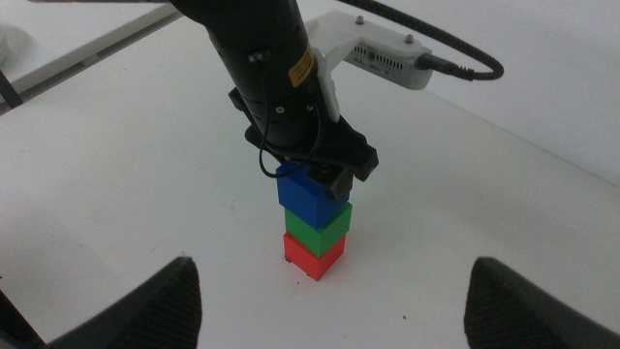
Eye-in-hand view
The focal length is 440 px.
i need the depth for the blue cube at pixel 312,197
In centimeters, please. Answer in a sentence.

The range from the camera to the blue cube at pixel 312,197 is 37.8 centimetres.

What is the depth gap between the gripper fingertips and the green cube at pixel 330,234, along the approach direction only in centimeters? Answer in a sentence.

The approach depth from the fingertips to the green cube at pixel 330,234 is about 29.3 centimetres.

